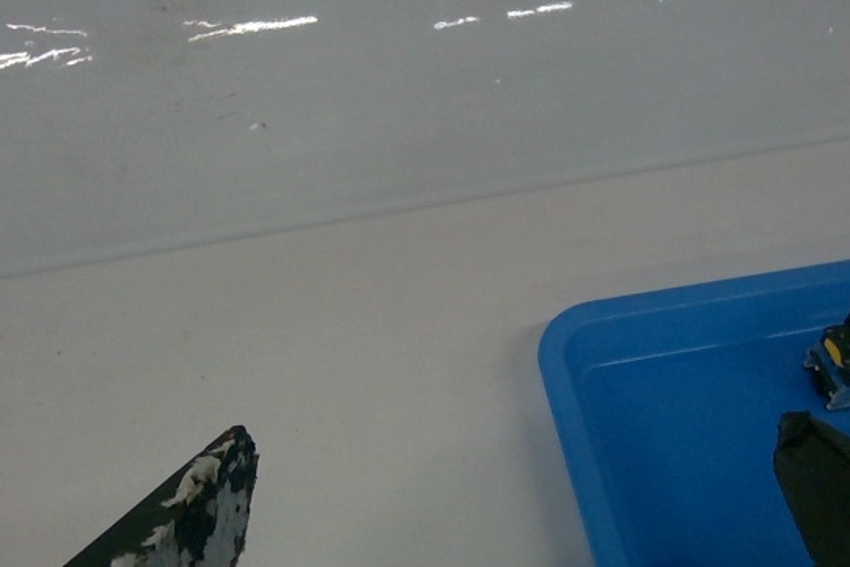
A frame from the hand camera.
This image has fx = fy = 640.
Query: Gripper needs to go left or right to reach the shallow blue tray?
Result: right
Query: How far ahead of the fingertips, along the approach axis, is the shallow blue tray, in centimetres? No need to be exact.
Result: 20 cm
